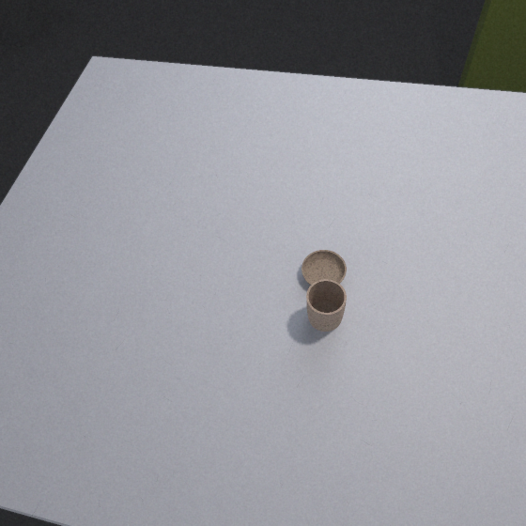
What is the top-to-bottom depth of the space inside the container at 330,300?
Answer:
4.5 cm
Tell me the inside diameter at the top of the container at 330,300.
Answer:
3.7 cm
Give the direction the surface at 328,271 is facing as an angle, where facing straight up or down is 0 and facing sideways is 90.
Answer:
0°
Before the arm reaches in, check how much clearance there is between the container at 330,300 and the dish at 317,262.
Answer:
0.9 cm
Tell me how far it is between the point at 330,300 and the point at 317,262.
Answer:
5.4 cm
